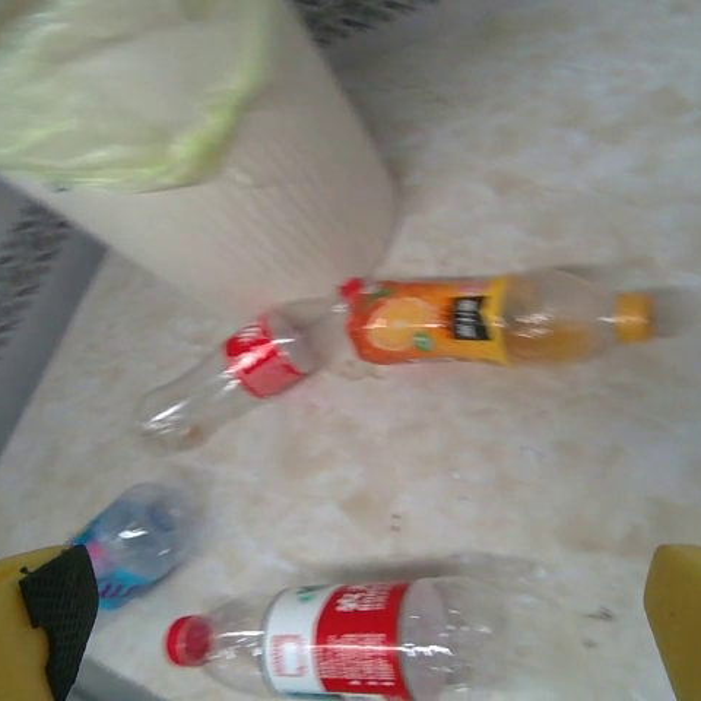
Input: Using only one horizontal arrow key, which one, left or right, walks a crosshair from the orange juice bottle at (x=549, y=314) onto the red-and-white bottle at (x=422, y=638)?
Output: left
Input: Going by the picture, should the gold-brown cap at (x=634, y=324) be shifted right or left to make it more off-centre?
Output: right
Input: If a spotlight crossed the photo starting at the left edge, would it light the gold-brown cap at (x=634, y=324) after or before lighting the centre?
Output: after
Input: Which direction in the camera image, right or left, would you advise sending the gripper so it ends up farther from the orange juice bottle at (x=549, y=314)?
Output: left
